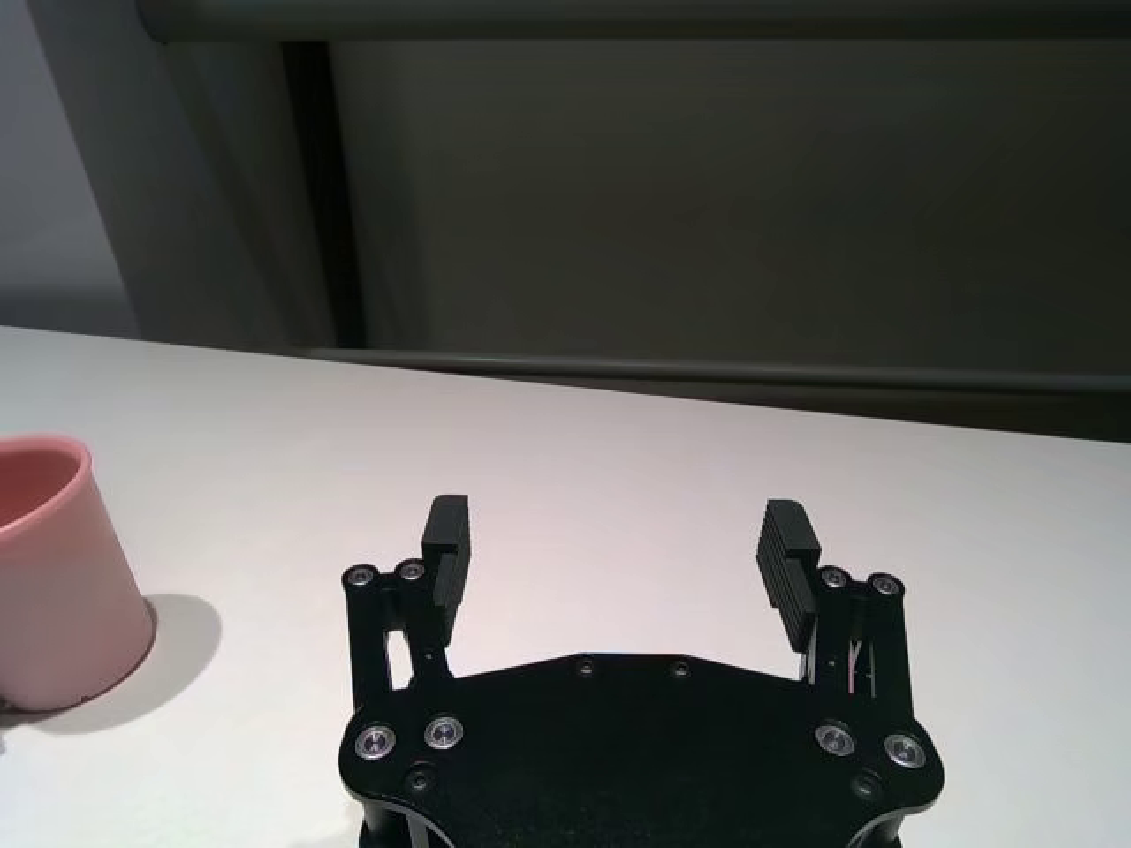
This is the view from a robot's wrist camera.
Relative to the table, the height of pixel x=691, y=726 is 4.9 inches.
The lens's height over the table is 8.6 inches.
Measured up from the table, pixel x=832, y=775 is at 4.9 inches.
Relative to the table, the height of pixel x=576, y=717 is 4.9 inches.
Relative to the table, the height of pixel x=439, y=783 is 4.9 inches.
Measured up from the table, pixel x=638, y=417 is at 0.0 inches.
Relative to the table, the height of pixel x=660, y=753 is 4.9 inches.
